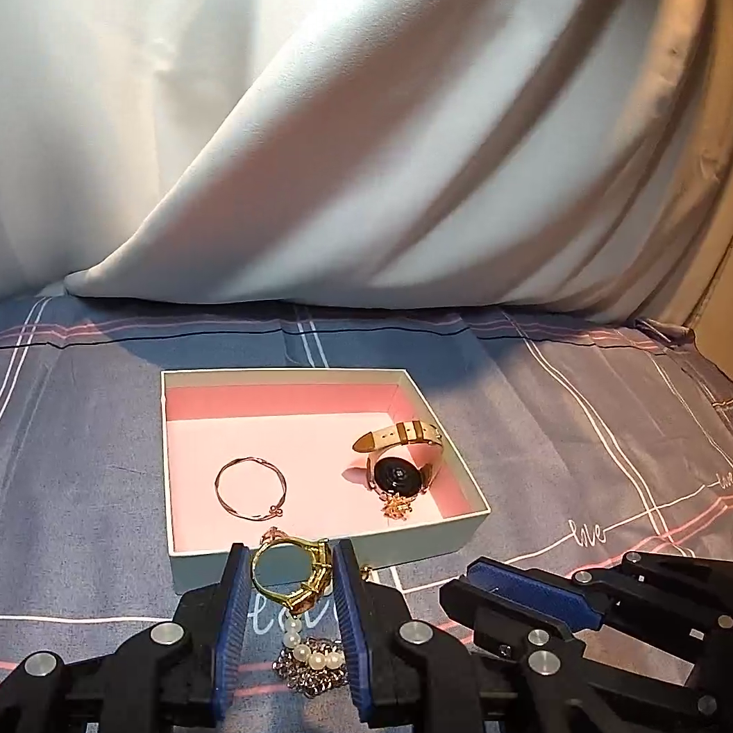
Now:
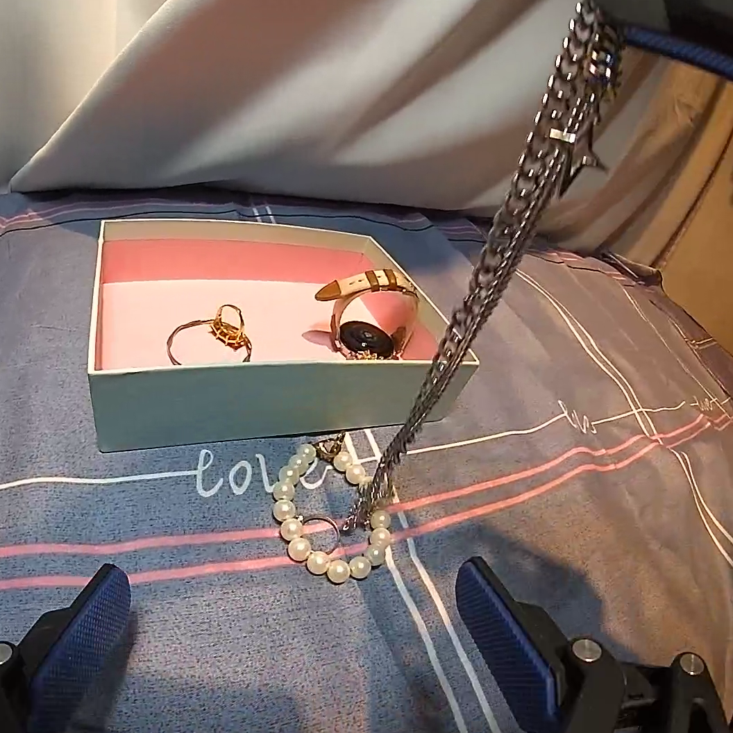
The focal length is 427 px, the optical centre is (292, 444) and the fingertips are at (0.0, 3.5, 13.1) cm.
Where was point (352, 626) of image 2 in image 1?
[365, 731]
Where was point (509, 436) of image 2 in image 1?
[519, 561]
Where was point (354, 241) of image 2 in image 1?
[389, 376]
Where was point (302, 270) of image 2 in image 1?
[341, 403]
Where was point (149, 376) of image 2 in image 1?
[217, 555]
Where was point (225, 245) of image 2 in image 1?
[273, 388]
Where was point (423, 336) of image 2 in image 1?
[447, 474]
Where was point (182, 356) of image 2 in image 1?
[232, 498]
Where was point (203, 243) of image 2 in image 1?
[253, 387]
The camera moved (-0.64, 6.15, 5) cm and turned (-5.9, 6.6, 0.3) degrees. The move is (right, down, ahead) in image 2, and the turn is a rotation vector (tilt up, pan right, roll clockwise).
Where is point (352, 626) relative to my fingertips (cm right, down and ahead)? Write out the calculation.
Match in image 1: (365, 731)
Lens distortion: too large to triangulate
Depth by eye ≈ 16.1 cm
Right of the camera ≈ 2.4 cm
Down from the camera ≈ 7.4 cm
Offset = (right, down, depth) − fingertips = (2.4, 7.4, 16.1) − (0.0, 3.5, 13.1) = (2.4, 3.9, 3.0) cm
Between the fingers? no
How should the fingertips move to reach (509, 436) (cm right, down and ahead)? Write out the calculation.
Match in image 1: (519, 561)
Lens distortion: too large to triangulate
Depth by eye ≈ 25.2 cm
Right of the camera ≈ 14.1 cm
Down from the camera ≈ -0.5 cm
Offset = (right, down, depth) − fingertips = (14.1, -0.5, 25.2) − (0.0, 3.5, 13.1) = (14.1, -4.0, 12.1) cm
Between the fingers? no
